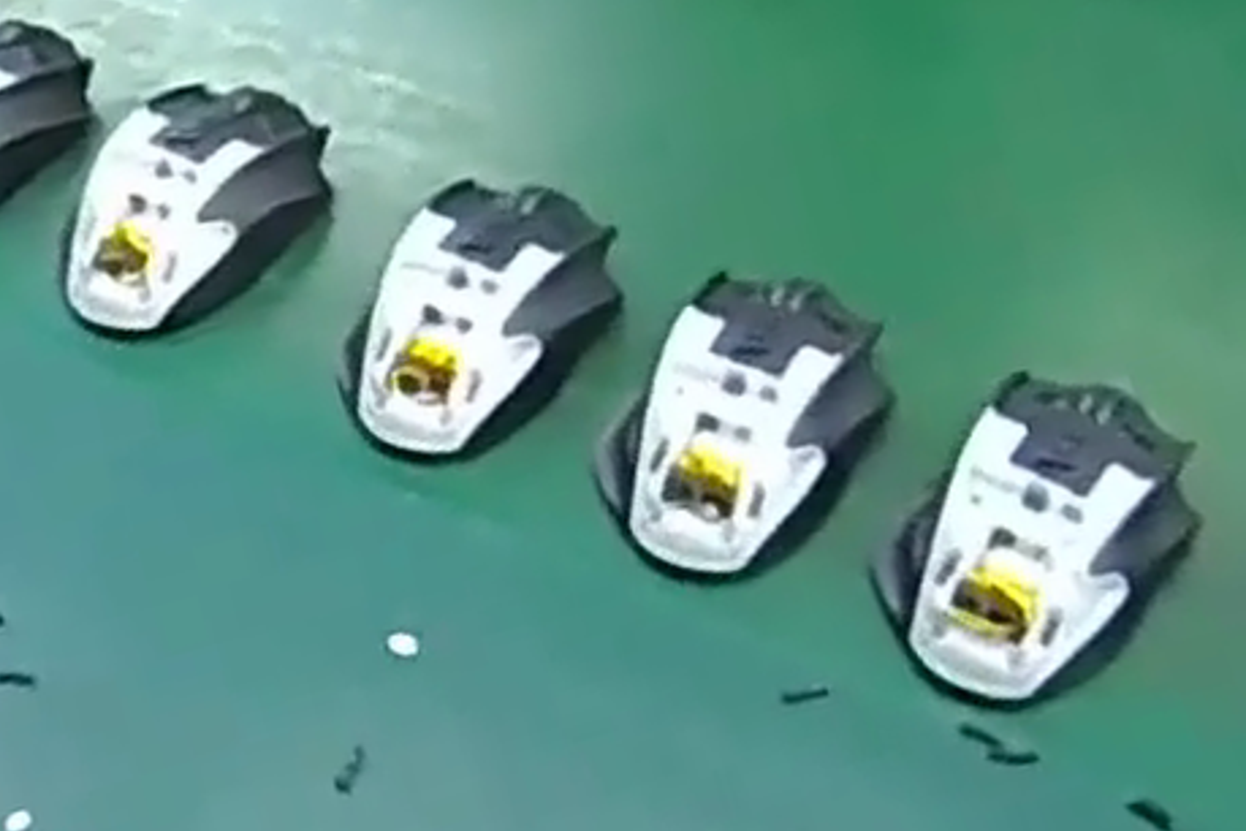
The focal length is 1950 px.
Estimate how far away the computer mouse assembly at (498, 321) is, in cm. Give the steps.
Edges: (573, 199), (362, 435)
Real span ≈ 10.7 cm
Apparent span = √((573 − 362)² + (435 − 199)²) = 317 px
Depth = focal length × real span ÷ apparent span = 1950 × 10.7 ÷ 317 = 65.8 cm
